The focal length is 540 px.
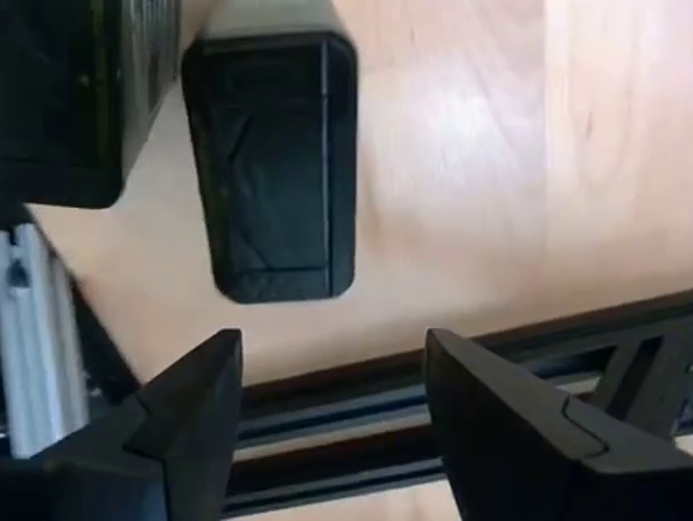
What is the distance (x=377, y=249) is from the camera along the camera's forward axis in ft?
0.702

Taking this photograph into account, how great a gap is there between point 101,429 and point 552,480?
0.179 ft

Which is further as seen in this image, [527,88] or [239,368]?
[527,88]

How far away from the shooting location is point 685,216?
0.221 metres

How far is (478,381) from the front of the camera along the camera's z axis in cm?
8.3

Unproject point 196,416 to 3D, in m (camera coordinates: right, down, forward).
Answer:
(-0.019, 0.020, 0.067)

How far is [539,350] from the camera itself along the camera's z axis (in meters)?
0.233

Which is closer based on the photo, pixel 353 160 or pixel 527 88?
pixel 353 160

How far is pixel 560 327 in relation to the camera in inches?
9.48

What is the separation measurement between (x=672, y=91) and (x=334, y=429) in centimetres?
18.2

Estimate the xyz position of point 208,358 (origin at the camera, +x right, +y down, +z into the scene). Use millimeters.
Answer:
(-23, 16, 85)

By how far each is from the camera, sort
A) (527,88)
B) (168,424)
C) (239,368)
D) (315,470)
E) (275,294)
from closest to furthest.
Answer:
(168,424) → (239,368) → (275,294) → (527,88) → (315,470)

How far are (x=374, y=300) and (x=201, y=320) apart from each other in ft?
0.245

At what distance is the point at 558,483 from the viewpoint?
65 mm

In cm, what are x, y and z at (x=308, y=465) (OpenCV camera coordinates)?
(-1.9, 10.2, 26.4)

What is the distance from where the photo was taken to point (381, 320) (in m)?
0.236

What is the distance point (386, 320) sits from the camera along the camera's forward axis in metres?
0.236

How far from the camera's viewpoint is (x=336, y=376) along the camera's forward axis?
24.4cm

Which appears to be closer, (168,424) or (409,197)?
(168,424)

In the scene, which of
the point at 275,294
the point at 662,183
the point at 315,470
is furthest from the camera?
the point at 315,470

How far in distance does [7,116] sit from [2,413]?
0.263 metres

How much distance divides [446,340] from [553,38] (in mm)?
123

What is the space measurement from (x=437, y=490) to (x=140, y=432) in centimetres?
26.4
